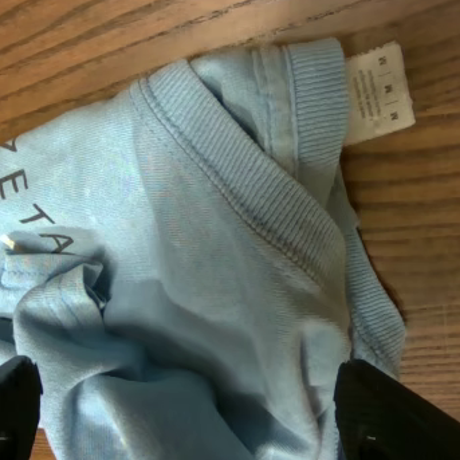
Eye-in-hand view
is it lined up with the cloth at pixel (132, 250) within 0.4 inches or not no
